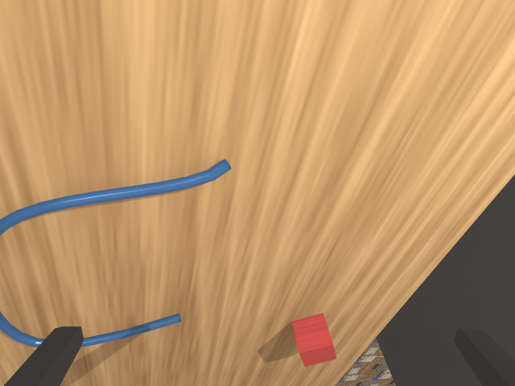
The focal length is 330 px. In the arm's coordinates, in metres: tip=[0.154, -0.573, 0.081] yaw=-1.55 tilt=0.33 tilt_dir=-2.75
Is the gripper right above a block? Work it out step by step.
Block: at (314, 340)
Where the gripper would land: (239, 147)
Gap right in the image ~ 0.057 m
Gap up in the image ~ -0.173 m
Image right, in the arm's axes = (cos(yaw), sin(yaw)) = (cos(-1.55), sin(-1.55)) = (0.021, -1.000)
Image up, in the arm's axes = (-sin(yaw), cos(yaw)) = (1.000, 0.021)
Move = gap right * image right + gap up * image up = 0.057 * (0.021, -1.000) + (-0.173) * (1.000, 0.021) = (-0.172, -0.061) m
Target = tip + move = (0.154, -0.573) + (-0.172, -0.061) = (-0.018, -0.634) m
Distance to move = sqrt((-0.172)**2 + (-0.061)**2) = 0.182 m
Lined up (within 0.02 m)? 0.182 >= 0.02, so no
